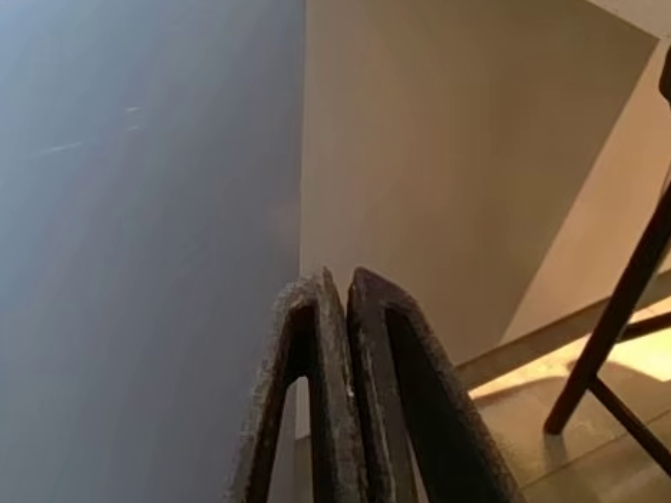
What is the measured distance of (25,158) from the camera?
2.150 ft

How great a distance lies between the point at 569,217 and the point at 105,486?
2.321 ft

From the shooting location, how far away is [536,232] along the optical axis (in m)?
1.239

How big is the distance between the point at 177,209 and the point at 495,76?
41.7 centimetres

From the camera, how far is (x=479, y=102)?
1.022 m

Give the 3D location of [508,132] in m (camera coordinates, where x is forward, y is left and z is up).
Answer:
(1.080, -0.193, 0.131)

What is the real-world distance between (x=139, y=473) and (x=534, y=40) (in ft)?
2.000

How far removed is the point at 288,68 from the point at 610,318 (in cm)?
64.3

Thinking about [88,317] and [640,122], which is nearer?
[88,317]

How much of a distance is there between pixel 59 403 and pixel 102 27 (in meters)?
0.342

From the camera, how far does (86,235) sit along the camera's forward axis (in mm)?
723

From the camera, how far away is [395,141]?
981 millimetres

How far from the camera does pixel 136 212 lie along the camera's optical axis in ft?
2.425

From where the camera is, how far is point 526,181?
3.807 feet

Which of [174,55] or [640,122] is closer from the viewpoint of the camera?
[174,55]

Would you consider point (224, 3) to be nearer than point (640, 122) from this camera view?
Yes

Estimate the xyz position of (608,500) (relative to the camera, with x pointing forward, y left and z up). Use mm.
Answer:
(1282, -374, -345)

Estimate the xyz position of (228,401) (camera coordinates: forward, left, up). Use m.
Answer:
(0.931, 0.108, -0.154)

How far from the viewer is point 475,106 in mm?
1026

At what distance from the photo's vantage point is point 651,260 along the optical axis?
44.62 inches

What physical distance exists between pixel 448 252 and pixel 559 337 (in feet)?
1.355
